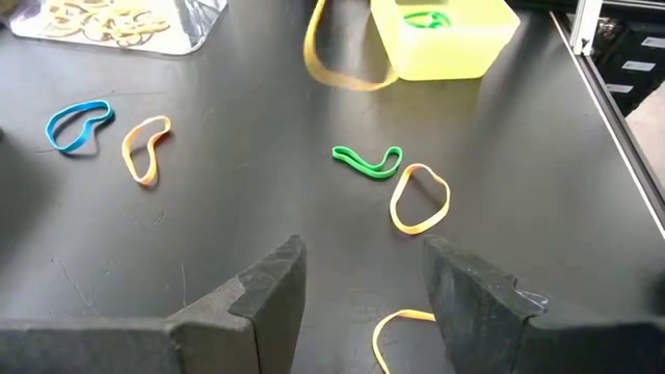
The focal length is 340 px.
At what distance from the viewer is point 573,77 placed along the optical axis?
1.325 feet

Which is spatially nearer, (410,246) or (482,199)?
(410,246)

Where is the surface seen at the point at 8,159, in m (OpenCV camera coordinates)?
(-0.283, -0.027, 0.289)

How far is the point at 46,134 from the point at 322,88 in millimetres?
266

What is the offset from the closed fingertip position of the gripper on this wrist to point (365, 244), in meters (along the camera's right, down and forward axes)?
(0.013, 0.023, 0.152)

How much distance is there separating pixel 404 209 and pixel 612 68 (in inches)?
20.43

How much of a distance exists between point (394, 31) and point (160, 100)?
25.8cm

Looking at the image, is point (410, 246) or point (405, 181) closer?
point (410, 246)

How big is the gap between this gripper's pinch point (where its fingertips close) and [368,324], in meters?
0.139

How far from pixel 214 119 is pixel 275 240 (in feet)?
0.484

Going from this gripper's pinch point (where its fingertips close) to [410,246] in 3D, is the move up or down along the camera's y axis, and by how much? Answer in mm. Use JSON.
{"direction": "down", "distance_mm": 25}

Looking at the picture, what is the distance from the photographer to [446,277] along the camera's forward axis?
0.087 metres

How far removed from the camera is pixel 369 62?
15.60 inches

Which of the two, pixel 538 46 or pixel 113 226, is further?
pixel 538 46

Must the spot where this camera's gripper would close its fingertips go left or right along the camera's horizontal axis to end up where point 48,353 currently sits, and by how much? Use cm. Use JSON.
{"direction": "left", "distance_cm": 4.1}

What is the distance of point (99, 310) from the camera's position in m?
0.223

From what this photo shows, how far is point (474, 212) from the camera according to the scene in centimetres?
28.4

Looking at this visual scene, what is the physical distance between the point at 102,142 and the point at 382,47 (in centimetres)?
32.3

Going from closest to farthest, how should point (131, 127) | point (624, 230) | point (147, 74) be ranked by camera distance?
point (624, 230), point (131, 127), point (147, 74)

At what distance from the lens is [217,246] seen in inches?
10.01

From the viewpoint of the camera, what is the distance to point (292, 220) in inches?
10.63

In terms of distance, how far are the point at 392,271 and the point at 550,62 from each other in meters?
0.359

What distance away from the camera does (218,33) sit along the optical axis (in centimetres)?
41.4

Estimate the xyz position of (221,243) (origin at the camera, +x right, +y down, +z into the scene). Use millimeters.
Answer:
(-86, 41, 255)

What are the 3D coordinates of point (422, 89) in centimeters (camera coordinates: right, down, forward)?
(9.6, -11.1, 37.3)

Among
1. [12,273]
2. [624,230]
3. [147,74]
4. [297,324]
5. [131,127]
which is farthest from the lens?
[147,74]

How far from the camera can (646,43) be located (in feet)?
1.667
